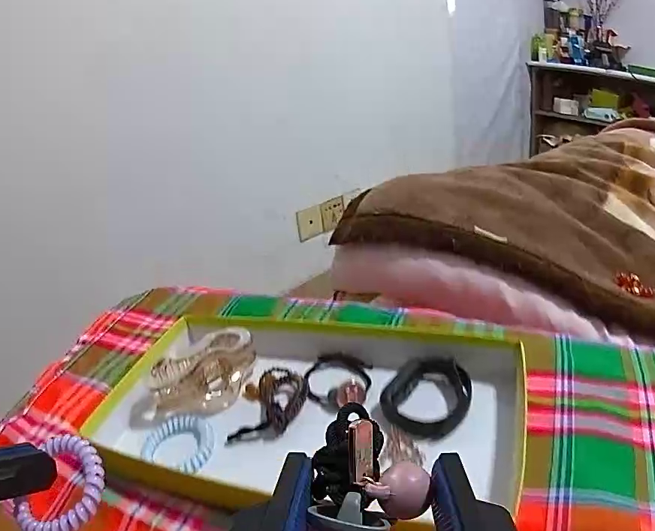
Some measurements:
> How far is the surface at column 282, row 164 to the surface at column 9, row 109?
72.3 cm
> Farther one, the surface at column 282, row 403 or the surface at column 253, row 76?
the surface at column 253, row 76
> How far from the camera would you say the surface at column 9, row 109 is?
71.5 cm
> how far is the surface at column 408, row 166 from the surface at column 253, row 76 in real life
69.2 cm
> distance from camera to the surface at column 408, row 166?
159.2 cm
